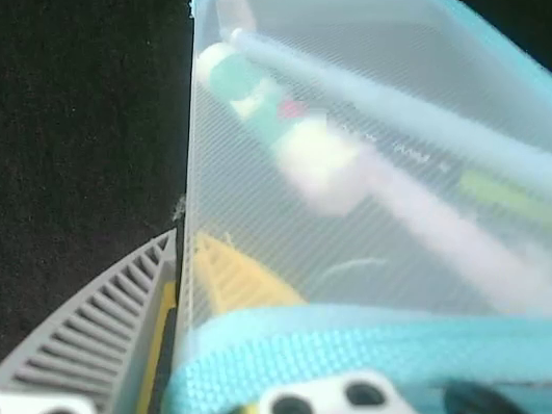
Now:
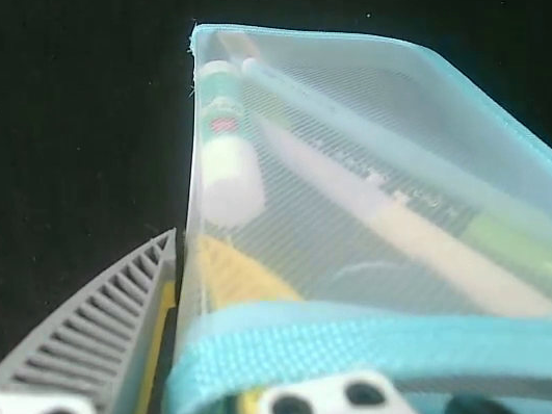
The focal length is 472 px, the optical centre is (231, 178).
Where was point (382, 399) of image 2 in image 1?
on the gripper
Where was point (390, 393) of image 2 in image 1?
on the gripper
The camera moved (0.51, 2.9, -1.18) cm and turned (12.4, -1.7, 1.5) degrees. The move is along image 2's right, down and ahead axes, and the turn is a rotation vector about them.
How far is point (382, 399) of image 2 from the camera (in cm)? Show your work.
In image 1: it moves with the camera, so can't triangulate
Depth by eye ≈ 7.5 cm
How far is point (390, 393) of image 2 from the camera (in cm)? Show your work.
In image 1: it moves with the camera, so can't triangulate
Depth by eye ≈ 7.5 cm
